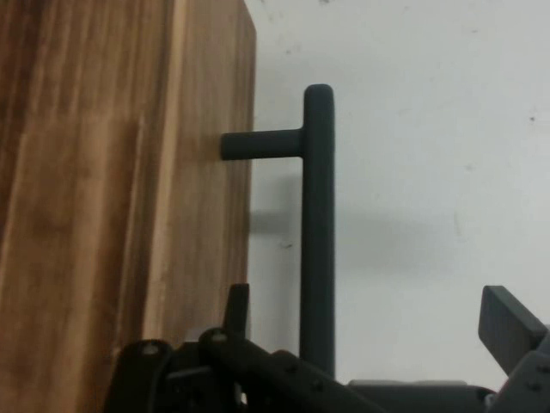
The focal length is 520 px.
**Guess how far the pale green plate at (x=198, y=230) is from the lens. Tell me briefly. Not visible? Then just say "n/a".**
n/a

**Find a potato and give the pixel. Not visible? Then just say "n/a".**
n/a

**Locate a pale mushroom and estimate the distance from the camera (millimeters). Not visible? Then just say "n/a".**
n/a

**how about the bar at (x=318, y=223), is it farther than 200 millimetres from the camera
(Y/N)
Not visible? Then just say "n/a".**
Y.

